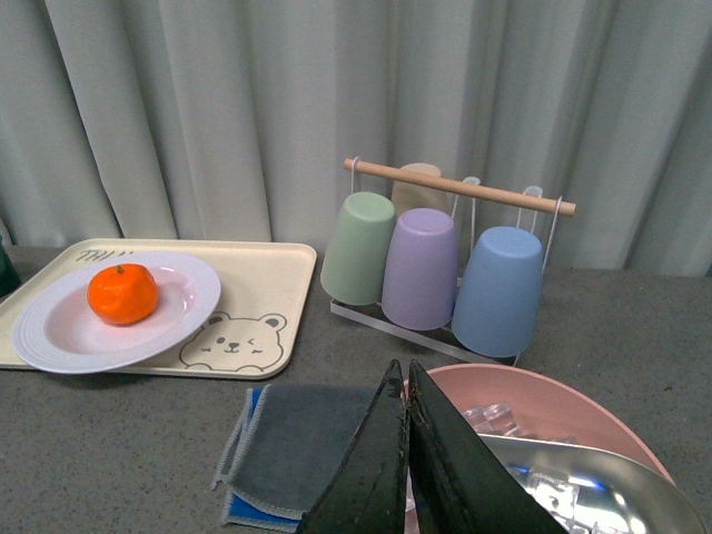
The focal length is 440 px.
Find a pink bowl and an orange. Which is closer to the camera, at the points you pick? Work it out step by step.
Pink bowl: at (550, 411), depth ~ 33.4 cm
Orange: at (122, 292), depth ~ 50.4 cm
Depths: 33.4 < 50.4
Closer: pink bowl
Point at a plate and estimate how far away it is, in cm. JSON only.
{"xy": [60, 336], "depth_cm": 49.5}
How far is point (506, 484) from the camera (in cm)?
6.5
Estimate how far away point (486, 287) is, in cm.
38.9
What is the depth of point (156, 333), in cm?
52.0
